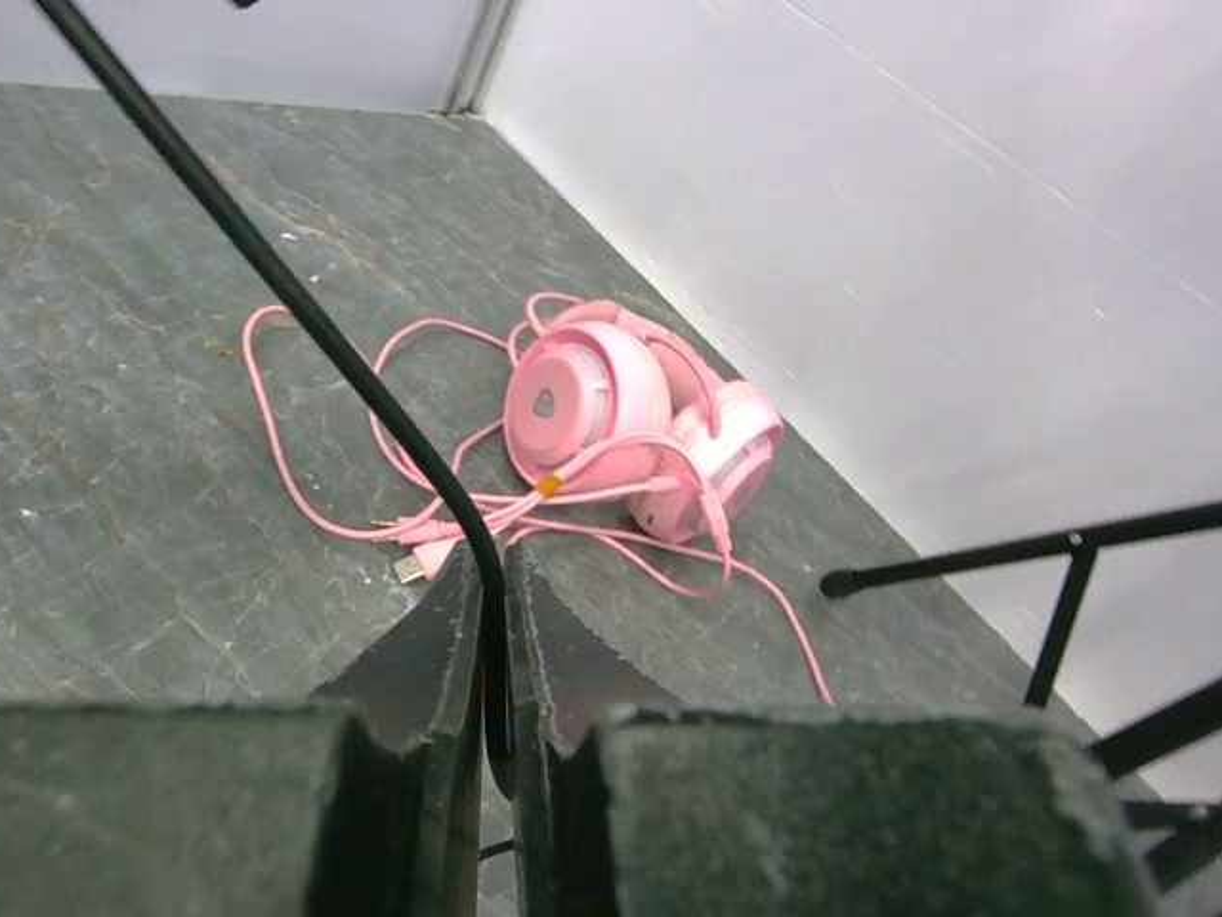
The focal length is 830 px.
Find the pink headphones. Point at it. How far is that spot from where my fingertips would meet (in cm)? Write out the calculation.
Where the fingertips would meet: at (495, 554), depth ≈ 15.0 cm
Pink headphones: at (611, 381), depth ≈ 43.8 cm
Forward = object depth − fingertip depth = 43.8 − 15.0 = 28.8 cm
Right of the fingertips ≈ 5.9 cm
Down from the fingertips ≈ -5.9 cm
Straight-line distance = √(forward² + right² + down²) = √(28.8² + 5.9² + (-5.9)²) = 30.0 cm
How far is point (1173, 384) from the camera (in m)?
0.51
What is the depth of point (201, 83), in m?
0.73
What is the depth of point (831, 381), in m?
0.67
